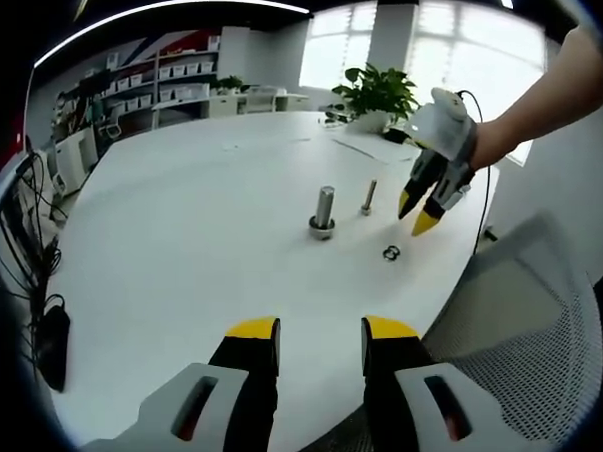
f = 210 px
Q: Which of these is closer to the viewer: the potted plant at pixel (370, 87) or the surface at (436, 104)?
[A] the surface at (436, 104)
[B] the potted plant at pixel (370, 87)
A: A
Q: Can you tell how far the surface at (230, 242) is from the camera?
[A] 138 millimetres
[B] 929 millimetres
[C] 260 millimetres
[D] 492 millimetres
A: C
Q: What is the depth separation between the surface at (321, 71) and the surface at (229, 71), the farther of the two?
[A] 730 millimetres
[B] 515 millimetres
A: B
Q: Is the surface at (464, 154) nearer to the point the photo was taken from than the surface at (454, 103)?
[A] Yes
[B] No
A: B
